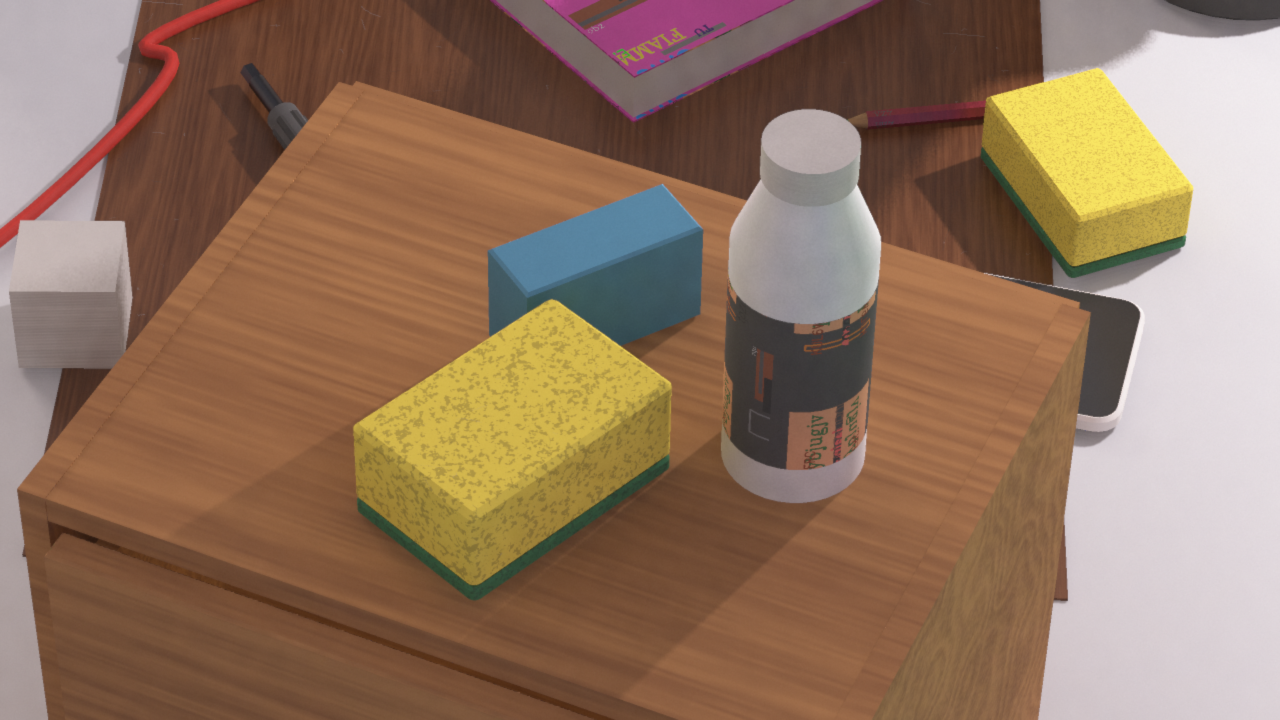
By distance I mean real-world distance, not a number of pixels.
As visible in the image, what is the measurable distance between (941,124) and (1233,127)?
0.433ft

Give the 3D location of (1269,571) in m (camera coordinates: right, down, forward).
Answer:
(0.252, 0.085, 1.577)

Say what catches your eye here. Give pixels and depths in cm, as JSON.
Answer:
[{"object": "bottle", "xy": [801, 315], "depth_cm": 120.4}, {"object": "sponge", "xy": [512, 448], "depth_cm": 122.2}]

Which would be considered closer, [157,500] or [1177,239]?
[157,500]

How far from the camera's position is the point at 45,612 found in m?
1.298

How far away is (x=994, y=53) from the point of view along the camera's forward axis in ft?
5.933

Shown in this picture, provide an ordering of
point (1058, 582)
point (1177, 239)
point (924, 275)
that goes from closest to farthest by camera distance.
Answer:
point (924, 275)
point (1058, 582)
point (1177, 239)

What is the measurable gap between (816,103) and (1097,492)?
0.870ft

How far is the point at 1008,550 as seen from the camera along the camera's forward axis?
4.323ft

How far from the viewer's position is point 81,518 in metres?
1.256

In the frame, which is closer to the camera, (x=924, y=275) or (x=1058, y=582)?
(x=924, y=275)

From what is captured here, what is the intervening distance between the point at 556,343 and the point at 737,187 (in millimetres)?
492

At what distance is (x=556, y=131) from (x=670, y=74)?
58 millimetres

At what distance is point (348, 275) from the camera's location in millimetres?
1336

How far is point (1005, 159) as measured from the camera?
1.728 meters

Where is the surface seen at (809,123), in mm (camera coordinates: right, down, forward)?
(51, -72, 1192)

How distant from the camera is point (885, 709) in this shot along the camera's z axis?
3.968ft

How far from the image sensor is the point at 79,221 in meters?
1.651
